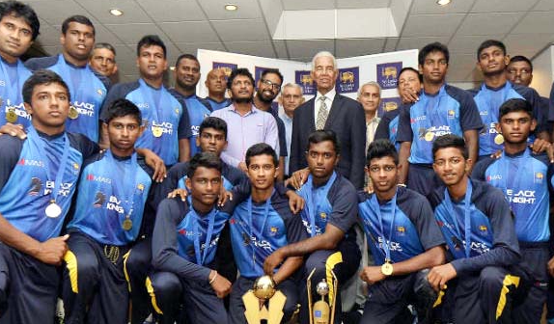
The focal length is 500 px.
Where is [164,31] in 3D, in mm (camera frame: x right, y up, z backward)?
(-1626, 1885, -7306)

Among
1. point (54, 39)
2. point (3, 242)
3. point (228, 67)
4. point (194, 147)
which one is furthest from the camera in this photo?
point (54, 39)

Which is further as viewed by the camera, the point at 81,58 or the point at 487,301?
the point at 81,58

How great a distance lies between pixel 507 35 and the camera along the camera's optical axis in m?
7.43

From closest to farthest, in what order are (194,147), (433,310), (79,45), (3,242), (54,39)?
(3,242) < (433,310) < (79,45) < (194,147) < (54,39)

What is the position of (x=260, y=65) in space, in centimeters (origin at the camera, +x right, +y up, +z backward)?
(-22, 124, -650)

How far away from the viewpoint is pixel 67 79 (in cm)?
337

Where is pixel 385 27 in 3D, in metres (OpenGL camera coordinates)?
(1.54, 1.90, -7.19)

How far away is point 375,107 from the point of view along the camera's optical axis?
5.01 metres

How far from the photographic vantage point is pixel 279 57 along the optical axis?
26.9 ft

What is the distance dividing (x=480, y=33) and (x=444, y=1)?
1402mm

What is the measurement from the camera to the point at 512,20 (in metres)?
6.92

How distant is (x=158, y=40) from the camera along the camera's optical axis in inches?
150

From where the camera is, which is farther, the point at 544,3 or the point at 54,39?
the point at 54,39

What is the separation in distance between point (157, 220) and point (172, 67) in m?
6.53

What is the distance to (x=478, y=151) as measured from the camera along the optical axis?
3.75 m

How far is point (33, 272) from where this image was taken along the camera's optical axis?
252cm

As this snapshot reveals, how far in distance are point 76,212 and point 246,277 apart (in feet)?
3.67

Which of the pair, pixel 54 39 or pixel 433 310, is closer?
pixel 433 310

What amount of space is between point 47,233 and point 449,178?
7.30ft

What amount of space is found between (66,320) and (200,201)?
3.23 ft

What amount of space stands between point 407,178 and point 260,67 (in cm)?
327

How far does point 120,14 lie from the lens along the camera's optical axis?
6781mm
